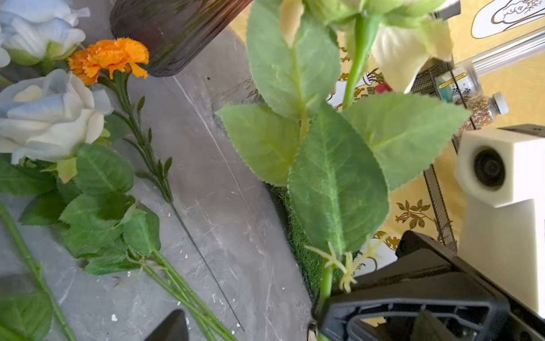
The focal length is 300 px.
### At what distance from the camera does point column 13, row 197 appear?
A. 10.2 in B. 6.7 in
A

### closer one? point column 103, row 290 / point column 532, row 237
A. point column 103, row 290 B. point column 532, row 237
B

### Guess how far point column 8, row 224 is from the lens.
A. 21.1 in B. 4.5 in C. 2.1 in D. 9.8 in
D

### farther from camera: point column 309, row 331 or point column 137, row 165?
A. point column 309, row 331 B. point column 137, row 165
A

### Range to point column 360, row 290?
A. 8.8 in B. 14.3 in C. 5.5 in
C

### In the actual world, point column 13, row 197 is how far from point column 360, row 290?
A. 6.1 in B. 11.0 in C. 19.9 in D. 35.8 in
B

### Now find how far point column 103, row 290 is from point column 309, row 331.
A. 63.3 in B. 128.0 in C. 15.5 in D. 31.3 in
C

